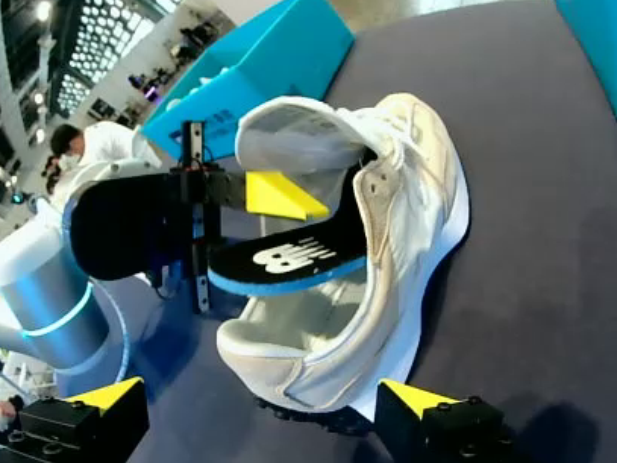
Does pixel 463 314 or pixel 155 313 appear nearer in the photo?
pixel 463 314

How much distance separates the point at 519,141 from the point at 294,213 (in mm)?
237

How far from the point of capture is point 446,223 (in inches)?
8.54

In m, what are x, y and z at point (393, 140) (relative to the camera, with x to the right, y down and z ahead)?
(0.054, -0.057, 0.190)

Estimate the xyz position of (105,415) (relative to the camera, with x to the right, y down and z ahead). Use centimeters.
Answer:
(-5.4, 4.9, 6.2)

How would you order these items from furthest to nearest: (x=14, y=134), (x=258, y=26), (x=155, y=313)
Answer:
(x=14, y=134)
(x=258, y=26)
(x=155, y=313)

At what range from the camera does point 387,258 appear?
0.533 ft

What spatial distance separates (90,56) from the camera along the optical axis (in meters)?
5.22

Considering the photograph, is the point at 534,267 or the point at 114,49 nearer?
the point at 534,267

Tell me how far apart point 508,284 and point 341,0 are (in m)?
4.75

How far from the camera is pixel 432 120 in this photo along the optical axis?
0.800 ft

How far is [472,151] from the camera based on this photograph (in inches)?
10.56

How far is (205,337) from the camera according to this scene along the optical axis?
33.7cm

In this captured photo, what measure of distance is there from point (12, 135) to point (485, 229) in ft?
27.54

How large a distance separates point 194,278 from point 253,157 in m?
0.09

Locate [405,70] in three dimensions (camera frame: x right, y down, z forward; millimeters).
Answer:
(143, -230, 400)

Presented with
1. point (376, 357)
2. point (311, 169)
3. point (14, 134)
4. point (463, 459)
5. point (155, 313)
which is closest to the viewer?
point (463, 459)

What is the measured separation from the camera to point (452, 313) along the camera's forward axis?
20.6 centimetres

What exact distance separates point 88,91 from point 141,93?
4.484 feet

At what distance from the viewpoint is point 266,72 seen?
0.39 metres

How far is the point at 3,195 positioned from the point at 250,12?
640.3cm

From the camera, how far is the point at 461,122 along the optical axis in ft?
0.96

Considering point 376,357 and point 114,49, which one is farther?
point 114,49
